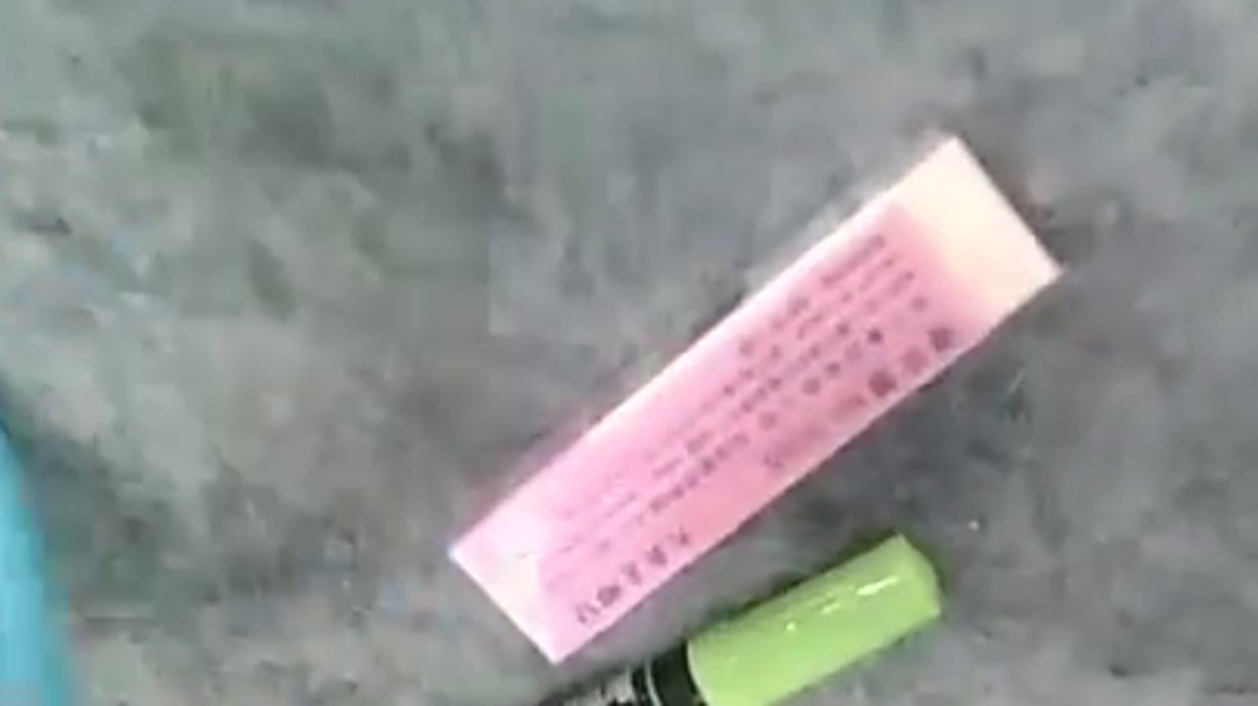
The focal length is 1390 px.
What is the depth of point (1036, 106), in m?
0.130
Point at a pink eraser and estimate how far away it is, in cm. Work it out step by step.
Position in the image: (934, 261)
Opposite edges: (506, 608), (1004, 205)
Apparent size = √((1004 − 506)² + (608 − 205)²) = 641 px
Actual size ≈ 6.2 cm
Distance = focal length × actual size ÷ apparent size = 1390 × 6.2 ÷ 641 = 13.4 cm
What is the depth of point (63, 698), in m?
0.156
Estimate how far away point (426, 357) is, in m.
0.140
